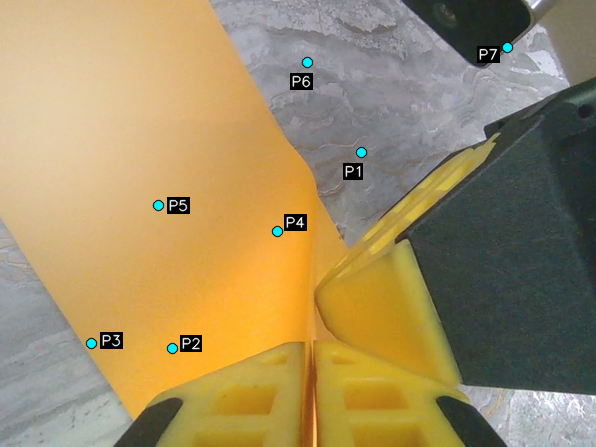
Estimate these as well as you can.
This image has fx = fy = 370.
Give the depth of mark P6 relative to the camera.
It's about 0.165 metres away.
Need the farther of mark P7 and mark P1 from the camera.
Mark P1, it's more distant.
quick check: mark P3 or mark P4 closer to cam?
Mark P3 is the nearer one.
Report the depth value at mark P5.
Looks like 0.125 metres.
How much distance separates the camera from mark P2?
Maybe 0.119 metres.
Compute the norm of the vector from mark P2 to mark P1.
Roughly 0.115 metres.
